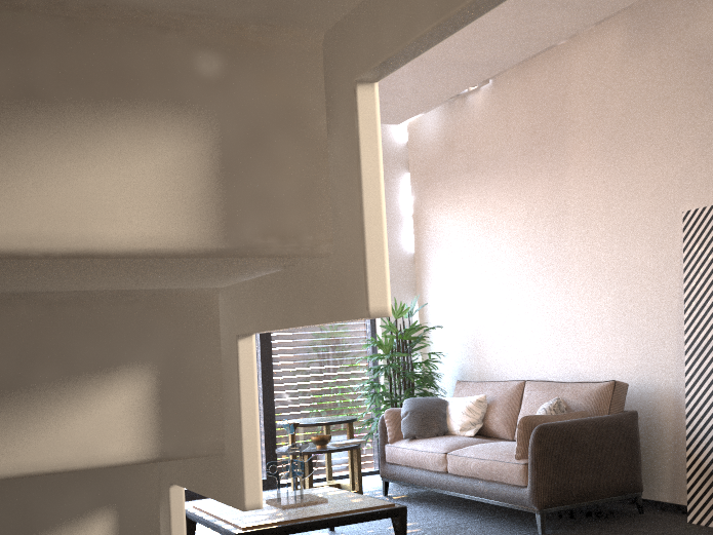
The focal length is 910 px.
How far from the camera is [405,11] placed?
58cm

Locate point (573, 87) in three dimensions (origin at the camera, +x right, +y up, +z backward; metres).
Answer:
(1.69, 1.40, -6.98)

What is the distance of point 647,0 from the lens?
246 inches

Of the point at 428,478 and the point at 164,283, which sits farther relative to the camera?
the point at 428,478

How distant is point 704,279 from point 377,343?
134 inches

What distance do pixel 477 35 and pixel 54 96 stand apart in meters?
6.15

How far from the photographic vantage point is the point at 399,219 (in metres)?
9.28

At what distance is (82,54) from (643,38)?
625 cm

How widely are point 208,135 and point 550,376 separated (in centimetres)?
692

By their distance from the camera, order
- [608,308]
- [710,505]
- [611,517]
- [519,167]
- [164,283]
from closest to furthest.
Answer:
[164,283]
[710,505]
[611,517]
[608,308]
[519,167]

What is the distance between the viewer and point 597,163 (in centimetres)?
674

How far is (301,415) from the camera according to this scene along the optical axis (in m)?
8.79

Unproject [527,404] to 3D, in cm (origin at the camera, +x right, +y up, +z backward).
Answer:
(130, -103, -680)

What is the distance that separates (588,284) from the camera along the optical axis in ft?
22.5

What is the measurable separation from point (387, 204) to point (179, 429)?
837 cm

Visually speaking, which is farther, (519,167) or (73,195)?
(519,167)

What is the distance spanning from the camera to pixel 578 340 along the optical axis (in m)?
6.97

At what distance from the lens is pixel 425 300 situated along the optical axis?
9.13 metres

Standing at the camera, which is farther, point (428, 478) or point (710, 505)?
point (428, 478)

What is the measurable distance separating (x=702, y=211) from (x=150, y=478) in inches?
208

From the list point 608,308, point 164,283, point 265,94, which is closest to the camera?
point 265,94

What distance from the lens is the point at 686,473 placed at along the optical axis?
573cm

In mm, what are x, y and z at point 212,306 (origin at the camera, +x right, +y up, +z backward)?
(-147, -40, -946)
